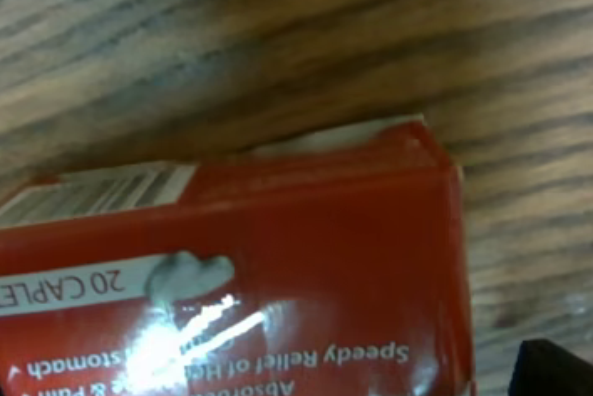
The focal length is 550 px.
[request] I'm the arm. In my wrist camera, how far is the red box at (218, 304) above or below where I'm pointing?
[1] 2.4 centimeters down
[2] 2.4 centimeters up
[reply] 2
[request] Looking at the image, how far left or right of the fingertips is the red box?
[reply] 0.5 centimeters left
